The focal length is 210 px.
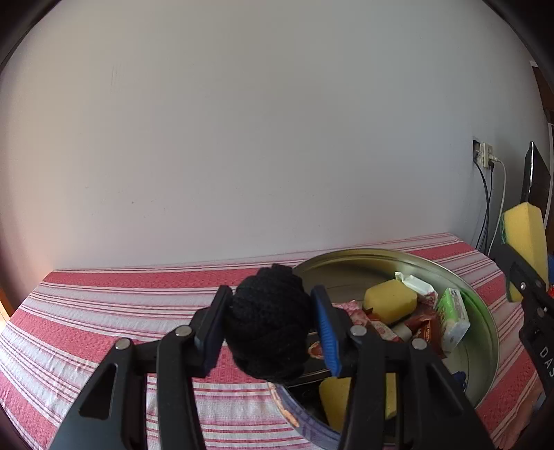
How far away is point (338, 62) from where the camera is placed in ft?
0.931

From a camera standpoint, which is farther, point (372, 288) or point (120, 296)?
point (120, 296)

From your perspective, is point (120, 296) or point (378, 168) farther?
point (378, 168)

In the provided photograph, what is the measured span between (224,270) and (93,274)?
0.322 meters

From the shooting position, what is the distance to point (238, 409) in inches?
5.95

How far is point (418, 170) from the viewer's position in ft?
1.307

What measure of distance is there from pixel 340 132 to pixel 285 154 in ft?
0.377

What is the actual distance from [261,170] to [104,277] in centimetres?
39.9

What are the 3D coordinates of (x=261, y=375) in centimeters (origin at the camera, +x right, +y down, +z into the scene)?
(-0.5, 6.7, 8.7)

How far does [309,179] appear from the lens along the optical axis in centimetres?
37.7

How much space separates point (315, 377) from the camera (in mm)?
136

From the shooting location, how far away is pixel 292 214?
40.1 centimetres

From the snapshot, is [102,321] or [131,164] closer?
[102,321]

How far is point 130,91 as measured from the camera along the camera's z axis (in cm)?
25.4

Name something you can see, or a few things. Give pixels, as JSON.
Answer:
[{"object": "round tin", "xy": [485, 322]}]

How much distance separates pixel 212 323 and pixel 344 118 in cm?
39.2

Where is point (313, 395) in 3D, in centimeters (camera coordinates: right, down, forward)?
(3.1, 11.9, 12.5)

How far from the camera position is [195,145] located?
324mm
